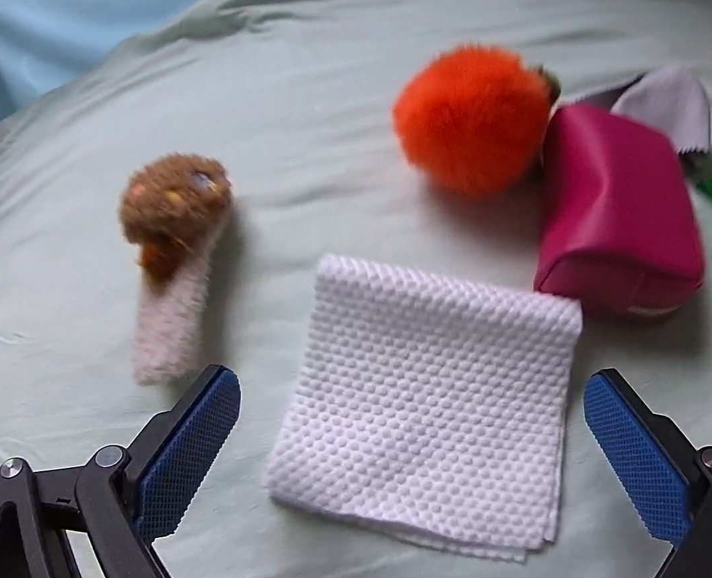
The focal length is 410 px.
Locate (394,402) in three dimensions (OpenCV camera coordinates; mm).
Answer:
(13, 40, 139)

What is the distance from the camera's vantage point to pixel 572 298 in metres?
0.138

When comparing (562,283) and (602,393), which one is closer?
(602,393)

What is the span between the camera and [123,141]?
0.298 metres

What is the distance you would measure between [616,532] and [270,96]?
0.330 metres

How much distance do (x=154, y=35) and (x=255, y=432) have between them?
0.527 metres

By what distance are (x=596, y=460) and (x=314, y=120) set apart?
0.246 metres

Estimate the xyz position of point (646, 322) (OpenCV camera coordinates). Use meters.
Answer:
(0.118, 0.016, 0.139)

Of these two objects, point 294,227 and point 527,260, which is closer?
point 527,260

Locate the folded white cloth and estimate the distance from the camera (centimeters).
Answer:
(426, 412), 13.6 centimeters

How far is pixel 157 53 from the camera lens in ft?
1.346

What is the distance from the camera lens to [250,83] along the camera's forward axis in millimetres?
304

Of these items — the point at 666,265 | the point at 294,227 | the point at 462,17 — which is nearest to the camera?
the point at 666,265

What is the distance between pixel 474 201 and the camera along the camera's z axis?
0.626 feet

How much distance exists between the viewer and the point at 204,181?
0.186 m

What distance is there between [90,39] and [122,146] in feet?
2.041

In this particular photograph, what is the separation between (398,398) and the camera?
13.9 centimetres

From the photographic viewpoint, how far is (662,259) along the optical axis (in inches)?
4.49
